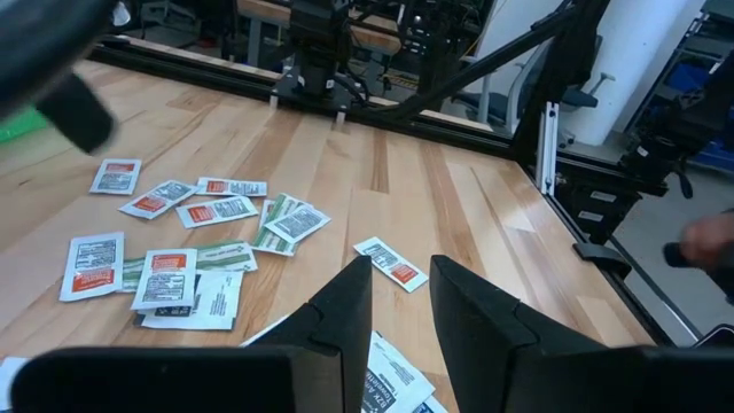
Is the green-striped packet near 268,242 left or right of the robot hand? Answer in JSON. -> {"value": "left"}
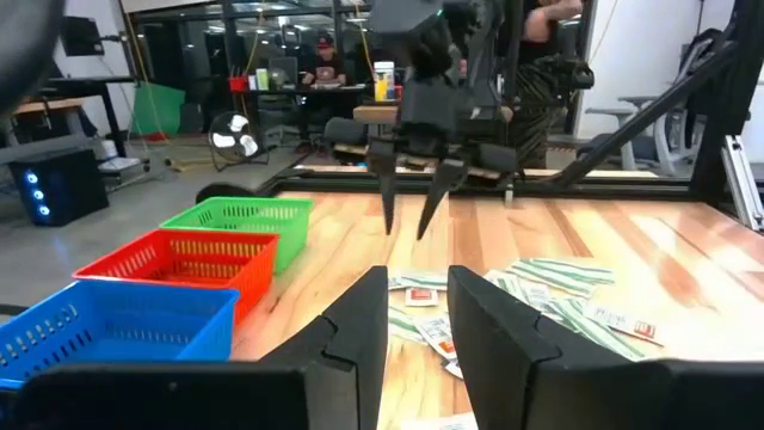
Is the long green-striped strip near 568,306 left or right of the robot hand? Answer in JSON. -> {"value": "right"}
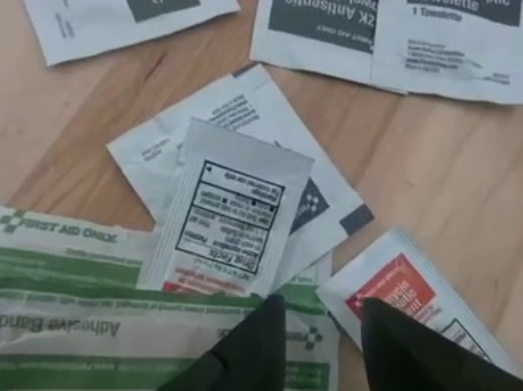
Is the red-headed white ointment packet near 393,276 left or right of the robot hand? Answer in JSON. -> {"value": "right"}
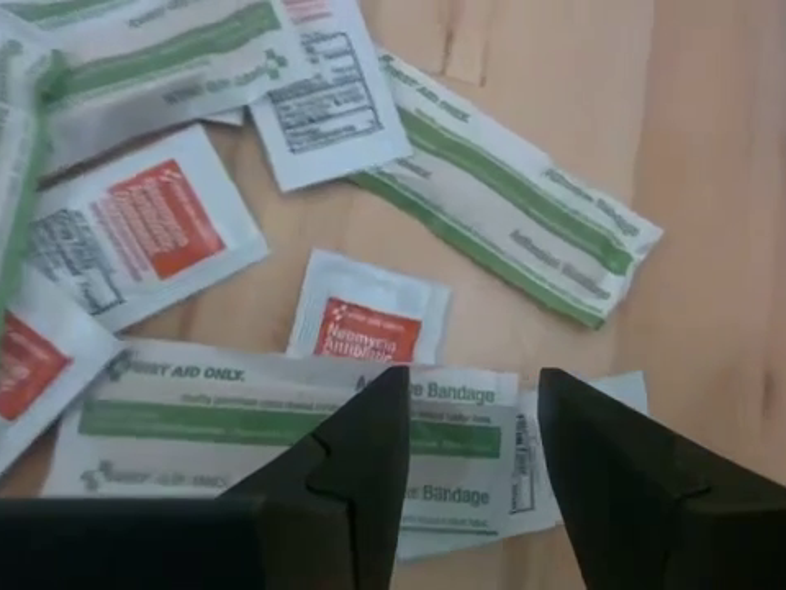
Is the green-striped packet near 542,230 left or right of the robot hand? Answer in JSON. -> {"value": "right"}
